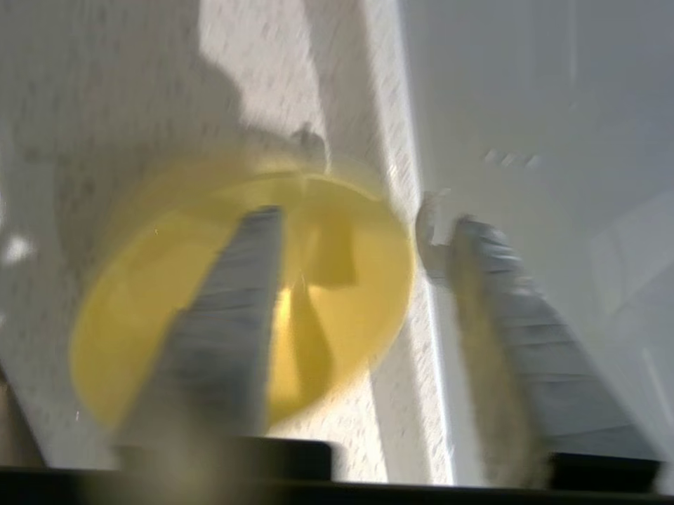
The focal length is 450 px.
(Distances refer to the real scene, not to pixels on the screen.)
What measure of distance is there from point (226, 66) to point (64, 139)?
0.071 metres

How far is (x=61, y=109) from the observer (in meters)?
0.162

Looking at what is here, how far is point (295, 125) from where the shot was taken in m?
0.211

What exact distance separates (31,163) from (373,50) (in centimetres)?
14.0

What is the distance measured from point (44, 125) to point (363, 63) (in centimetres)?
12.7

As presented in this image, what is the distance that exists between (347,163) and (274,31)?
0.068 meters

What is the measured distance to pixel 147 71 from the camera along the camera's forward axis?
0.575 ft

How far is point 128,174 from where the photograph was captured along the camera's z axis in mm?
180

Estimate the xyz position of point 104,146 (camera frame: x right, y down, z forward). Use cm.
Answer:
(-9.1, -4.1, 17.2)

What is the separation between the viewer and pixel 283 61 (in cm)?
20.5

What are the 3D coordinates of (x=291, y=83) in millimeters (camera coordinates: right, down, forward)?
(-21, -78, 207)

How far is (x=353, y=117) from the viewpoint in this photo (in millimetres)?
205

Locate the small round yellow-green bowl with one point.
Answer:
[152,315]

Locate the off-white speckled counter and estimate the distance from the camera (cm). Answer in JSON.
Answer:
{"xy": [104, 113], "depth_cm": 17.0}

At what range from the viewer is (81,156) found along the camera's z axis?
169 millimetres

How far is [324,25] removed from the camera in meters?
0.194
